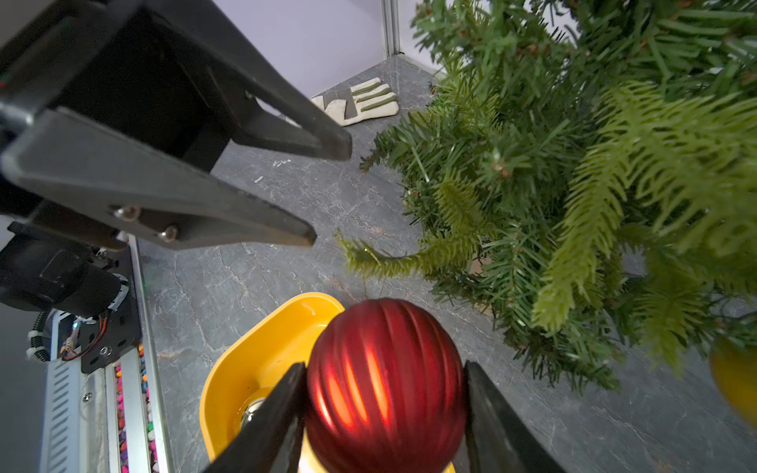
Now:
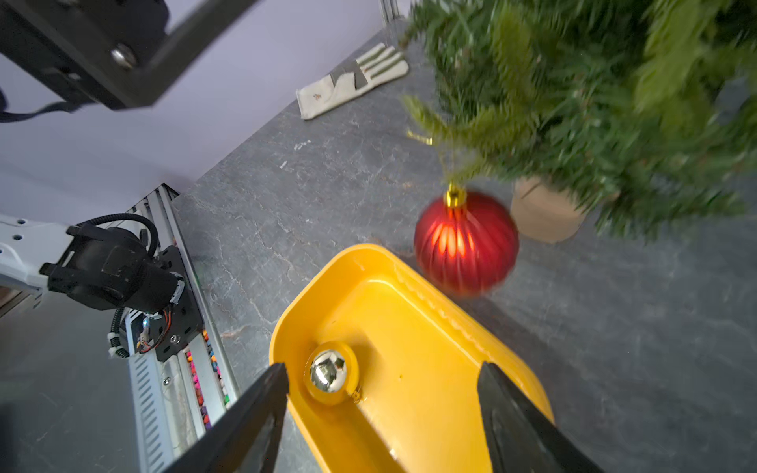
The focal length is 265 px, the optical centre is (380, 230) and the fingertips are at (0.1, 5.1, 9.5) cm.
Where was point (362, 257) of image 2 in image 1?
[314, 304]
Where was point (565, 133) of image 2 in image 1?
[495, 272]
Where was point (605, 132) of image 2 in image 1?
[527, 283]
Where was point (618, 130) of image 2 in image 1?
[535, 289]
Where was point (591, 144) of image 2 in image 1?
[513, 293]
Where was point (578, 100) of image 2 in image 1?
[513, 243]
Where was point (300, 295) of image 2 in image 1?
[246, 336]
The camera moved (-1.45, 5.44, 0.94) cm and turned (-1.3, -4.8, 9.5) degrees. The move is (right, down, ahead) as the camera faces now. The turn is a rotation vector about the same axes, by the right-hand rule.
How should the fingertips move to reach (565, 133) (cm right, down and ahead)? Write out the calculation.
Match in image 1: (495, 272)
Lens distortion: small, but non-square pixels can throw off triangulation
Depth ~ 14.3 cm
Right of the camera ~ 10.0 cm
Down from the camera ~ -4.9 cm
From the fingertips = (right, down, depth) - fingertips = (10.0, -4.9, 14.3) - (0.1, 5.1, 9.5) = (9.9, -10.0, 4.8) cm
Between the fingers? no
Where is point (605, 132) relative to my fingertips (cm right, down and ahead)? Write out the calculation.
Match in image 1: (527, 283)
Lens distortion: small, but non-square pixels can throw off triangulation
Depth ~ 13.0 cm
Right of the camera ~ 11.1 cm
Down from the camera ~ -4.5 cm
From the fingertips = (right, down, depth) - fingertips = (11.1, -4.5, 13.0) - (0.1, 5.1, 9.5) = (11.0, -9.6, 3.5) cm
Between the fingers? no
